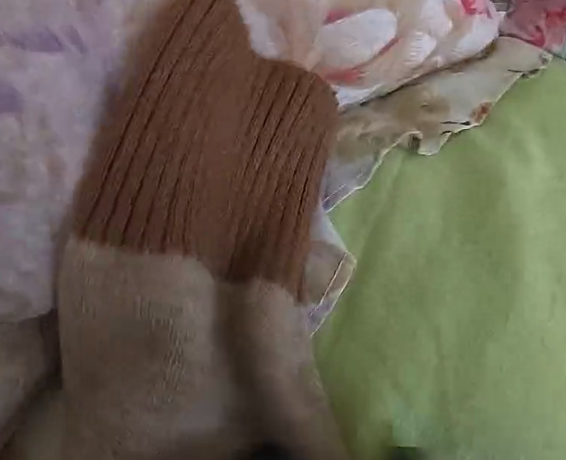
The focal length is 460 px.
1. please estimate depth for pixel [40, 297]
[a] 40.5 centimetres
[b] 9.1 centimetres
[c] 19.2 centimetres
[b] 9.1 centimetres
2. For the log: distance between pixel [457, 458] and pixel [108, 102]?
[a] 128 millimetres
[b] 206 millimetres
[a] 128 millimetres
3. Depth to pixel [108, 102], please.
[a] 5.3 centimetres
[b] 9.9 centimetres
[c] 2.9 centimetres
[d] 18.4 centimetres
[b] 9.9 centimetres
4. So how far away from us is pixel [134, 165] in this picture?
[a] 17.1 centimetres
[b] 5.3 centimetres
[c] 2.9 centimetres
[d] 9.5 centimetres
[d] 9.5 centimetres
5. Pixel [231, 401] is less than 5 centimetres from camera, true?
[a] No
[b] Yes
[a] No
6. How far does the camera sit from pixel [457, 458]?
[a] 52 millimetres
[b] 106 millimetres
[b] 106 millimetres
